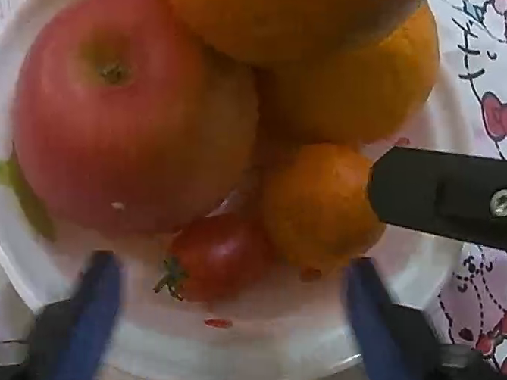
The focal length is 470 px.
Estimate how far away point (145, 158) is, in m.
0.120
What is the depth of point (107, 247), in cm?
15.6
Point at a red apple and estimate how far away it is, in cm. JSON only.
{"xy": [133, 123], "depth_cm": 11.8}
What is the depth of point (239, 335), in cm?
14.6
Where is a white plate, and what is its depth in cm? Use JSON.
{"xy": [289, 334], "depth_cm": 14.7}
